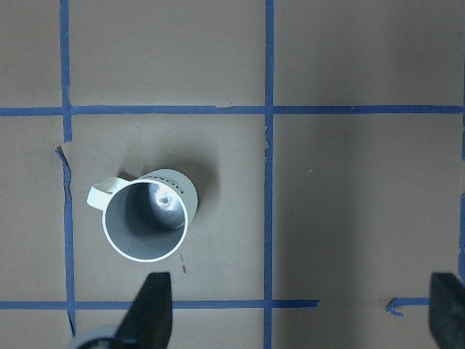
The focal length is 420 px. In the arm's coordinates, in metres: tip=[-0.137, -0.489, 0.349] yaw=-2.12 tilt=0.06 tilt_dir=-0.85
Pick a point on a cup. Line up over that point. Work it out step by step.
Cup: at (149, 211)
Spot straight below the gripper: (269, 165)
Gap right in the image ≈ -0.146 m
Gap up in the image ≈ -0.054 m
Image right, in the arm's axes = (cos(yaw), sin(yaw)) = (cos(-2.12), sin(-2.12)) = (-0.522, -0.853)
Image up, in the arm's axes = (-sin(yaw), cos(yaw)) = (0.853, -0.522)
Move = gap right * image right + gap up * image up = -0.146 * (-0.522, -0.853) + (-0.054) * (0.853, -0.522) = (0.030, 0.153) m
New position = tip + move = (-0.137, -0.489) + (0.030, 0.153) = (-0.107, -0.336) m
Length of the move = sqrt(0.030^2 + 0.153^2) = 0.156 m
Lined up before moving (within 0.02 m)? 0.156 >= 0.02, so no
